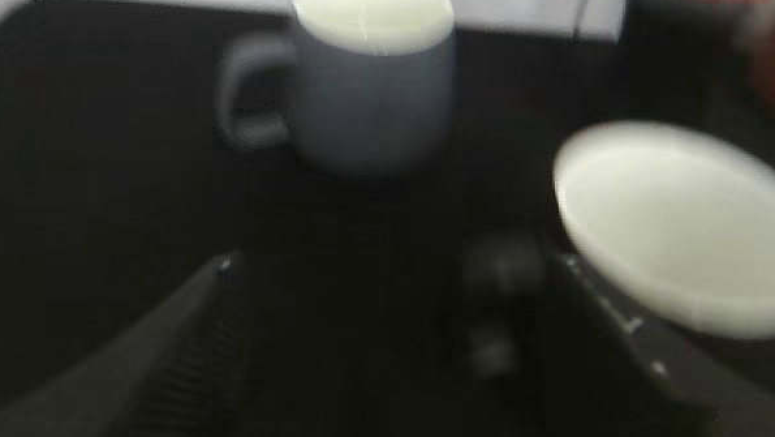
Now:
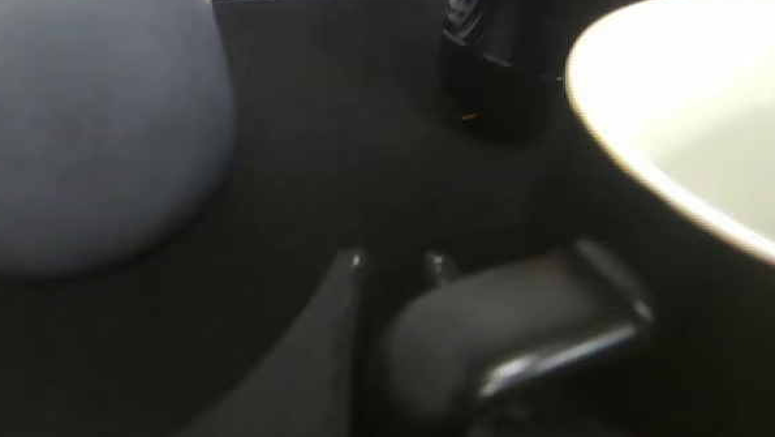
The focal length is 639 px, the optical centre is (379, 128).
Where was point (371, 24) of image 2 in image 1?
[545, 55]
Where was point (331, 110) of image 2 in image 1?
[505, 111]
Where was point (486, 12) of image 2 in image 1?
[618, 77]
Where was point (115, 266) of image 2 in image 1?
[378, 170]
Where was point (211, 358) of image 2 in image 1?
[423, 225]
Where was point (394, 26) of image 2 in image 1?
[560, 60]
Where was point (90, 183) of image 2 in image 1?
[383, 126]
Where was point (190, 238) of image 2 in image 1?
[416, 166]
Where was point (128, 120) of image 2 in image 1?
[408, 100]
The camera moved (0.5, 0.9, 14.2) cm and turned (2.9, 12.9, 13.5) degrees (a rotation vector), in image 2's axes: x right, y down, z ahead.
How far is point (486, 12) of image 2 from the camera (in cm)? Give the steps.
Same point in image 1: (618, 77)
Lens distortion: small
Without the rotation = (618, 77) rotated by (-2.9, -12.9, -13.5) degrees = (451, 76)
Shift in y = 76 - 12 = 64 px
Pixels from centre = 76 - 128 = -52 px
Depth = (focal length * move down - pixels from centre * move ahead) / shift = (639 * 0.9 - (-52) * 14.2) / 64 = (575.1 - (-738.4)) / 64 = 1313.5 / 64 = 20.5 cm
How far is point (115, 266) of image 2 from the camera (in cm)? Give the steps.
Same point in image 1: (378, 170)
Lens distortion: small
Without the rotation = (378, 170) rotated by (-2.9, -12.9, -13.5) degrees = (247, 220)
Shift in x = 247 - 115 = 132 px
Pixels from centre = 247 - 379 = -132 px
Depth = (focal length * move right - pixels from centre * move ahead) / shift = (639 * 0.5 - (-132) * 14.2) / 132 = (319.5 - (-1874.4)) / 132 = 2193.9 / 132 = 16.6 cm
